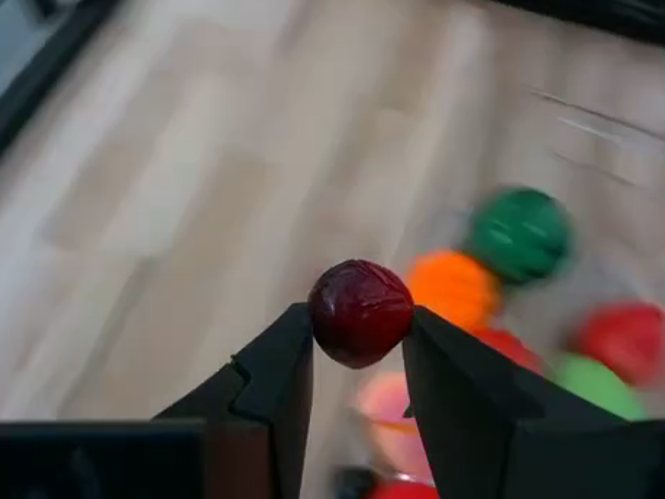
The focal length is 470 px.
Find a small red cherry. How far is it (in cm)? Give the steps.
Location: (361, 305)
Edges: (321, 275), (393, 347)
Size in pixels = √((393 − 321)² + (347 − 275)²) = 102 px
Real size ≈ 2.2 cm
Depth = focal length × real size ÷ size in pixels = 470 × 2.2 ÷ 102 = 10.1 cm
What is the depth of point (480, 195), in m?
0.334
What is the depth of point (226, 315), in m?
0.291
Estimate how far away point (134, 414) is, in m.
0.266
